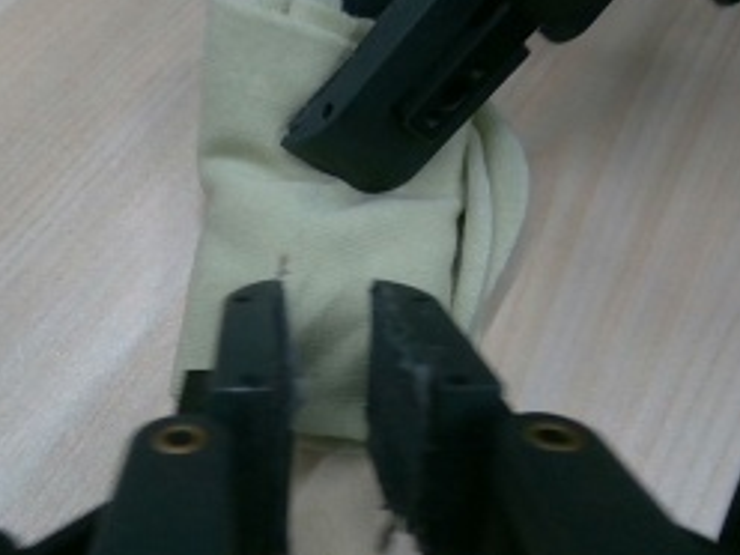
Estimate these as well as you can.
What distance is the spot at [201, 323] from the camera at?
0.106 metres, roughly.

What distance is the spot at [407, 67] from the camera at?
0.095 metres, roughly.

What distance is the spot at [25, 73] from the camera at?
0.142 metres, roughly.

What distance is the spot at [699, 129] from the camera at?
0.174 metres, roughly.

What distance is the spot at [350, 425] from the camera at?
0.104 metres, roughly.

What distance is the spot at [219, 449] from the camera at?
0.063 metres, roughly.

Depth reading at the spot at [610, 276]?
Roughly 0.151 metres.

